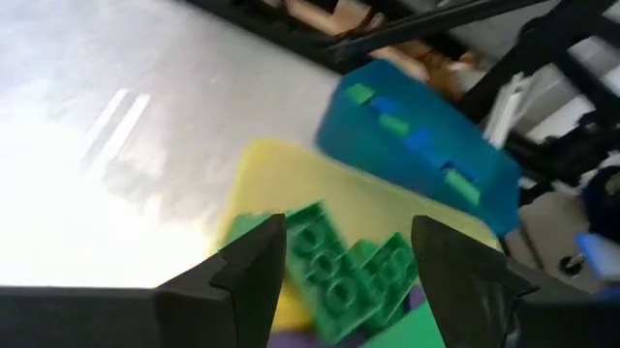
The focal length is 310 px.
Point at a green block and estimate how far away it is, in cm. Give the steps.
Location: (327, 278)
Endpoints: (297, 211), (353, 329)
Apparent size = √((353 − 297)² + (329 − 211)²) = 131 px
Actual size ≈ 6.4 cm
Distance = focal length × actual size ÷ apparent size = 310 × 6.4 ÷ 131 = 15.1 cm
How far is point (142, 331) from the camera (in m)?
0.036
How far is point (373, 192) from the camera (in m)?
0.211
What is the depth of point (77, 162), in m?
0.190
